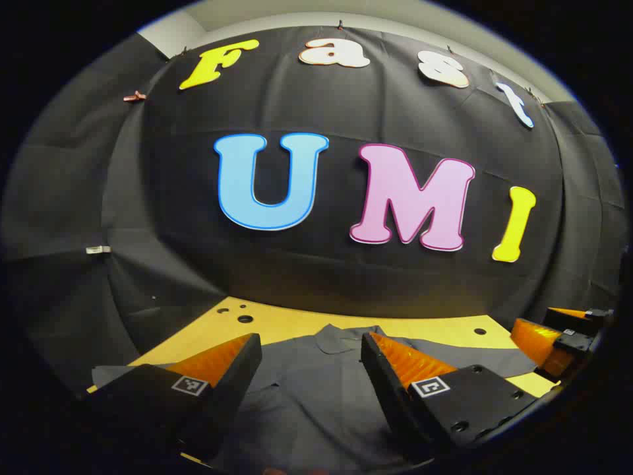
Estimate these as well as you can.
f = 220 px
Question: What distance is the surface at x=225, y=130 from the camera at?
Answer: About 54.5 centimetres

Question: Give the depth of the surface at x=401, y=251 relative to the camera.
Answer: About 60.2 centimetres

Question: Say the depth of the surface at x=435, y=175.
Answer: About 53.6 centimetres

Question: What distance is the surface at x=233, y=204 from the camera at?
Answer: About 58.9 centimetres

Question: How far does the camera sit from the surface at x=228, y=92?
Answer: About 51.4 centimetres

